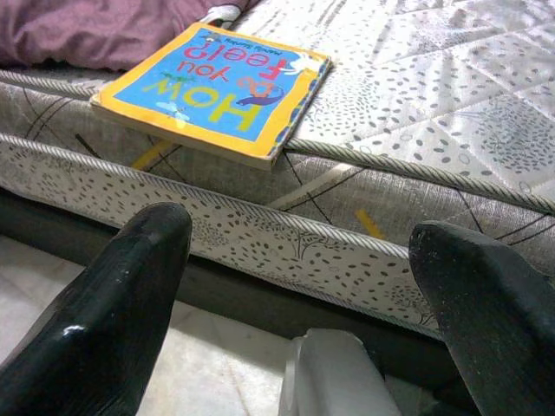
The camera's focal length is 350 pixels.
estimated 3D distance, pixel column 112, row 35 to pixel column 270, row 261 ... 28.2 cm
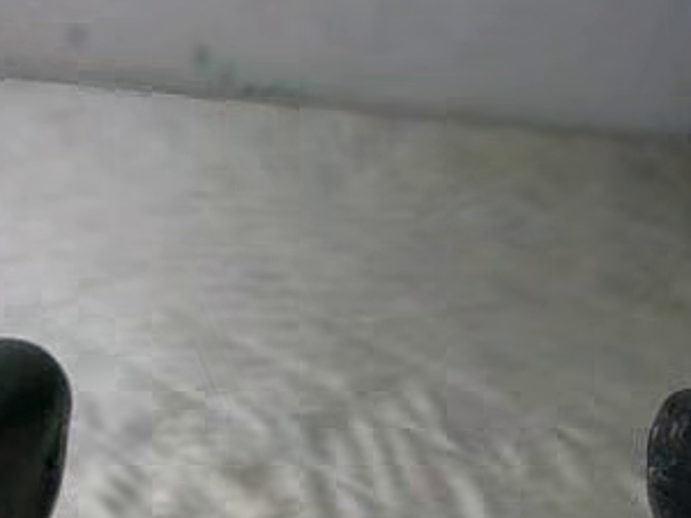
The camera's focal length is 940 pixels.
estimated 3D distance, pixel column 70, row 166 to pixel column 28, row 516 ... 104.7 cm
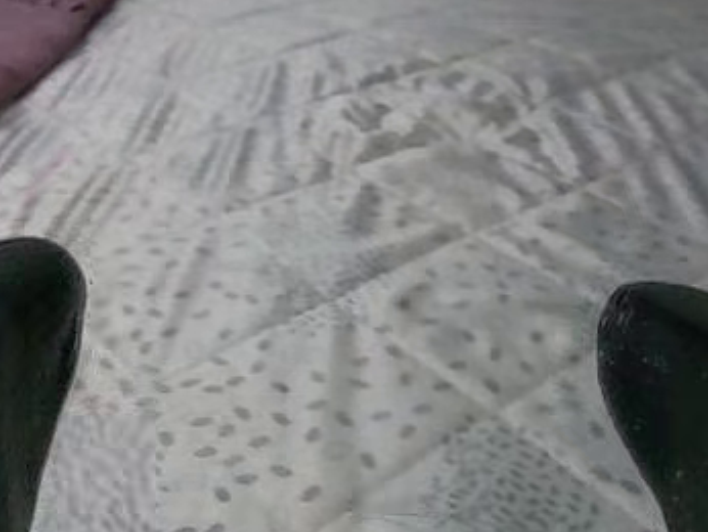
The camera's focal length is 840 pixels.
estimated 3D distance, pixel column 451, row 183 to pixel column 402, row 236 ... 7.1 cm
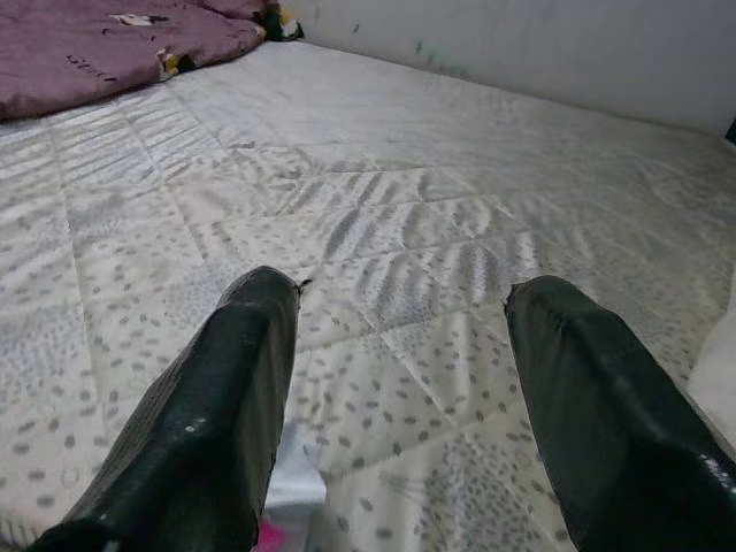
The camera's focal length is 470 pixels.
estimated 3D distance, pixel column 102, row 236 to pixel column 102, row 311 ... 10.7 cm
